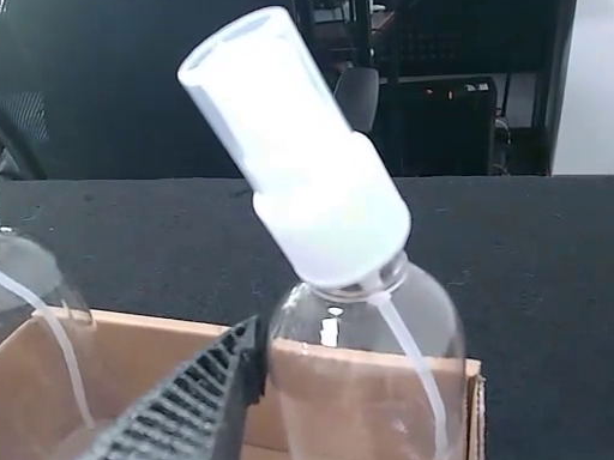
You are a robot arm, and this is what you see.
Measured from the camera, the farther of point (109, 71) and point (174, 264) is point (109, 71).
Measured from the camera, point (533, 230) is 300mm away.
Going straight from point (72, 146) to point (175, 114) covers 162mm.
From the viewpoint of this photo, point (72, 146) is 737mm away.
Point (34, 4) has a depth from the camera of 627mm.
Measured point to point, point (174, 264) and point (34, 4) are 471mm apart.
